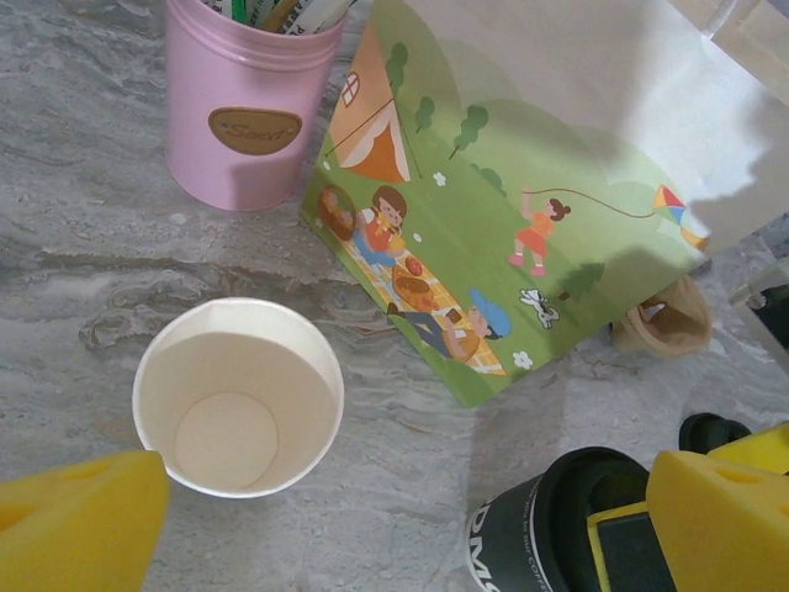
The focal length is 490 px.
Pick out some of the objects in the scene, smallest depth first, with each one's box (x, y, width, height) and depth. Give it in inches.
1. black coffee cup: [467, 448, 181, 144]; 9.2 in
2. illustrated paper bag: [303, 0, 486, 406]; 9.7 in
3. pink metal bucket: [166, 0, 177, 211]; 11.4 in
4. white paper cup: [133, 298, 211, 200]; 12.1 in

